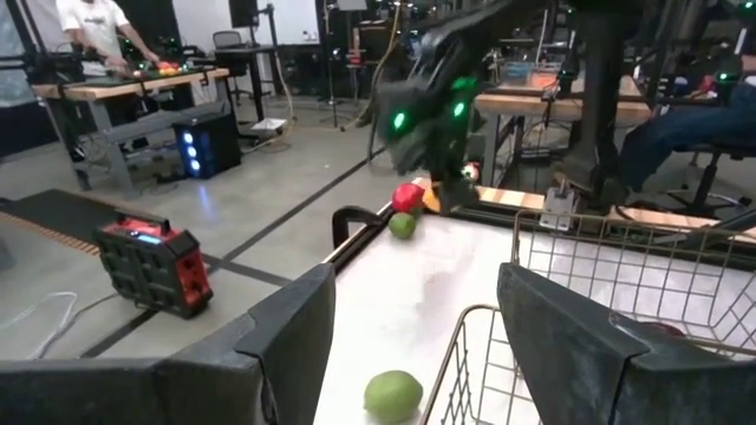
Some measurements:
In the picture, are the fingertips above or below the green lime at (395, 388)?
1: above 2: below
1: above
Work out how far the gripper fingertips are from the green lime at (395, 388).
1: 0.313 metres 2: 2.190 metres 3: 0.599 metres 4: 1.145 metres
1: 0.313 metres
